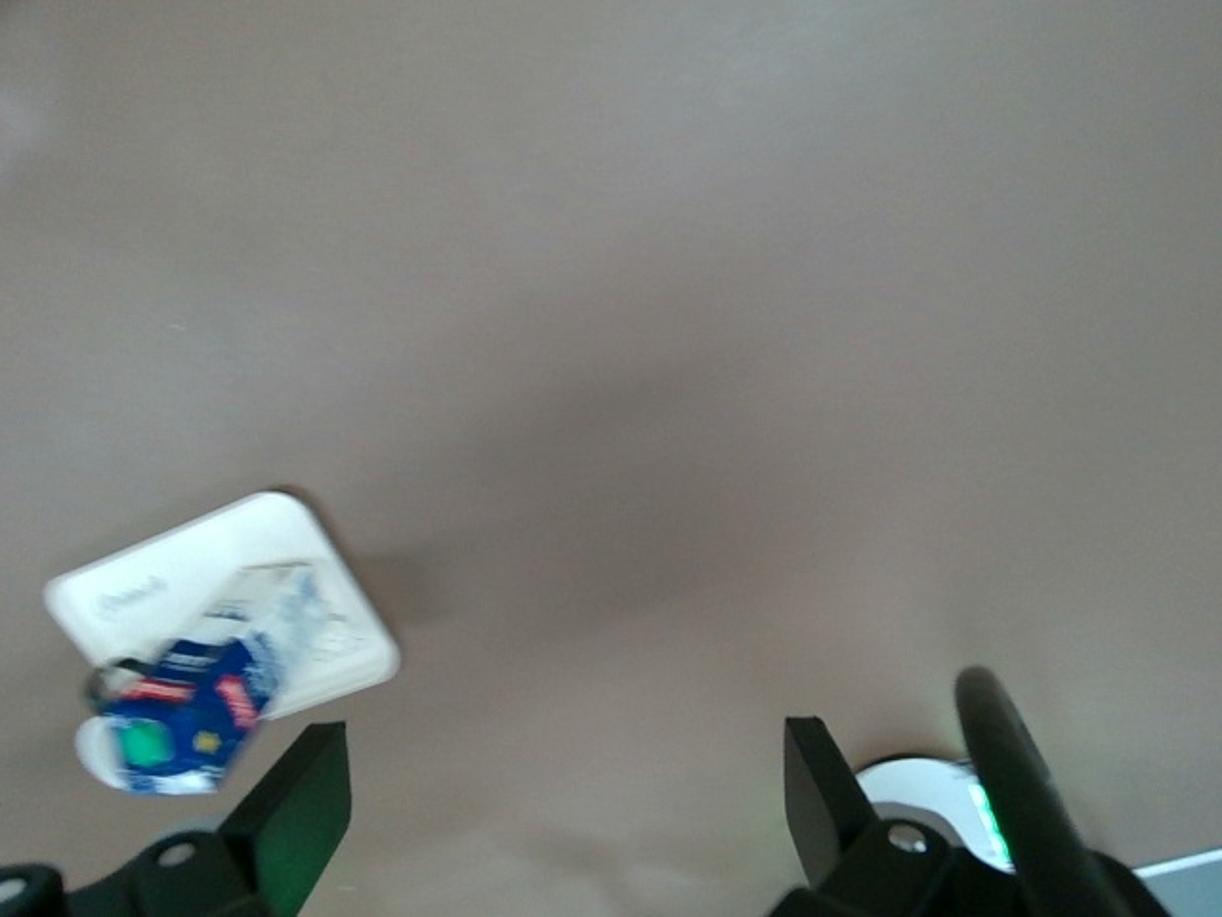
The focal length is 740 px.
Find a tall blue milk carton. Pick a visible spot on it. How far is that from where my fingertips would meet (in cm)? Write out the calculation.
Where the fingertips would meet: pixel (566, 730), depth: about 16.4 cm
Tall blue milk carton: pixel (180, 721), depth: about 52.9 cm
Ahead = object depth - fingertip depth = 52.9 - 16.4 = 36.5 cm
Right of the fingertips: about -30.3 cm
Down from the fingertips: about 12.8 cm
Straight-line distance = sqrt(ahead^2 + right^2 + down^2) = sqrt(36.5^2 + (-30.3)^2 + 12.8^2) = 49.1 cm
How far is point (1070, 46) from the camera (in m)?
0.50
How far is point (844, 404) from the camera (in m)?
0.61
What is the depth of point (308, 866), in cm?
12.7
